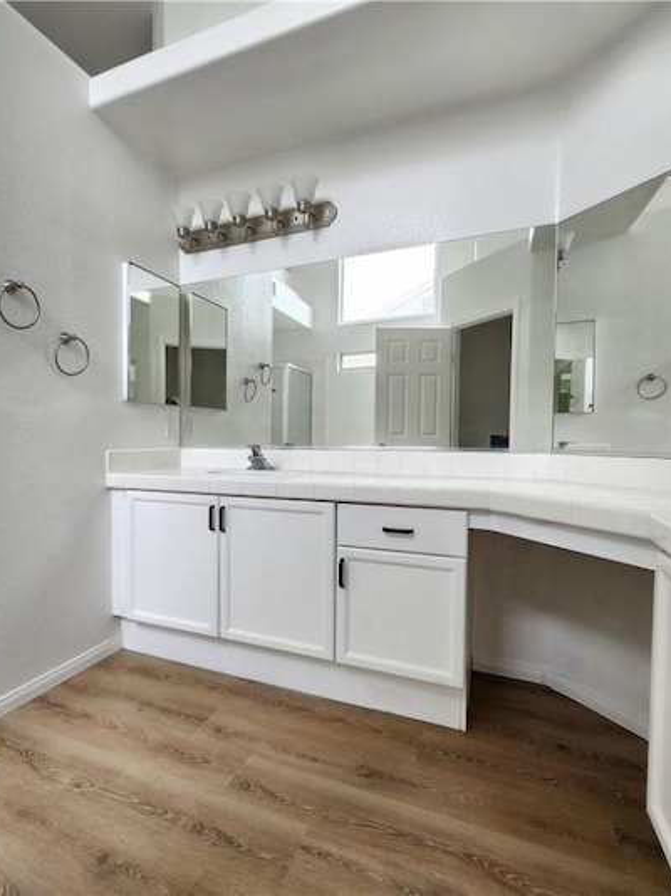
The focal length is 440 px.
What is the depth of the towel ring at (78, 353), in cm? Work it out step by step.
Edges: (70, 332), (70, 377)
Physical size ≈ 18.5 cm
Size in the image = 377 − 332 = 45 px
Depth = focal length × physical size ÷ size in the image = 440 × 18.5 ÷ 45 = 180.9 cm
